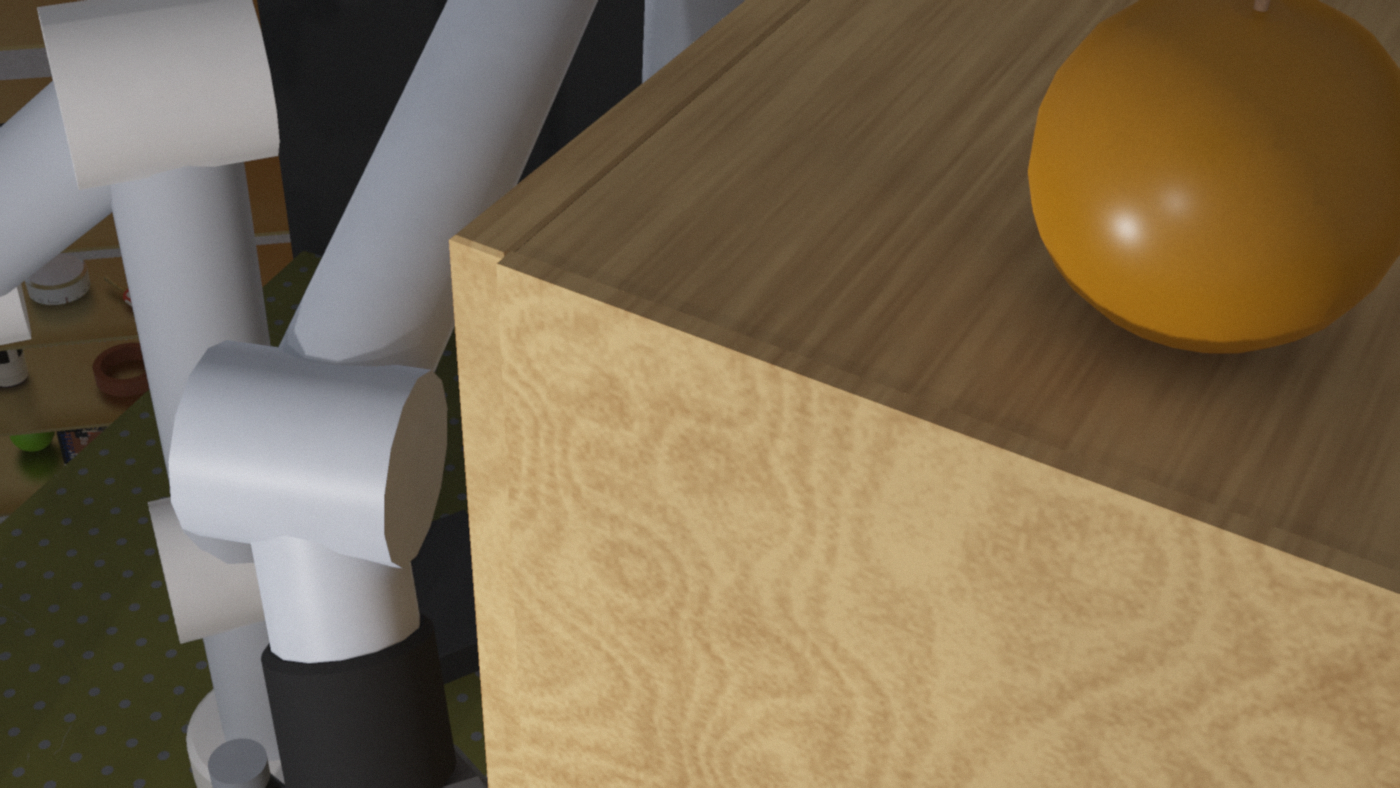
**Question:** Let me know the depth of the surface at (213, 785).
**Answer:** 91.5 centimetres

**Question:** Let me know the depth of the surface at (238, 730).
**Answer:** 104.2 centimetres

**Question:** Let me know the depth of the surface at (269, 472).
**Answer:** 61.2 centimetres

